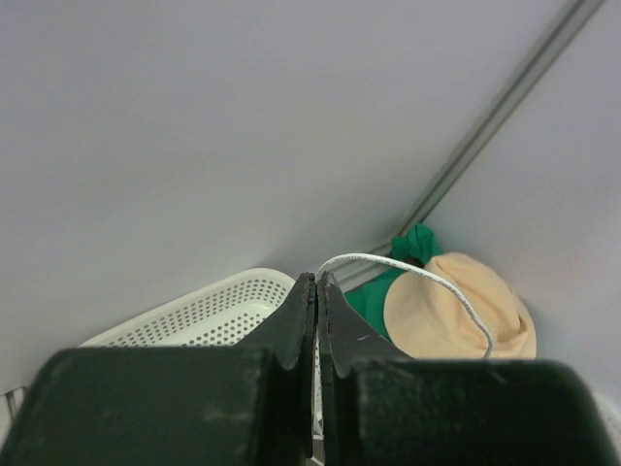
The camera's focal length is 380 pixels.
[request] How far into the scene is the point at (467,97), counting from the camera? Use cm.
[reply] 52.7 centimeters
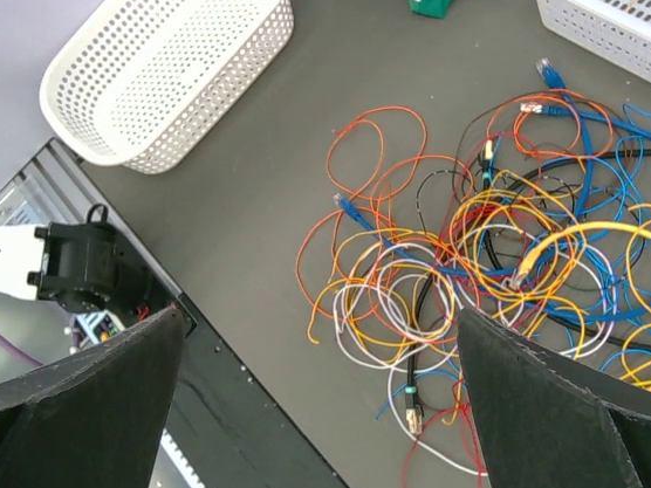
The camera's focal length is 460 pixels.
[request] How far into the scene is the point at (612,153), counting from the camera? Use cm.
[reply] 46.3 centimeters
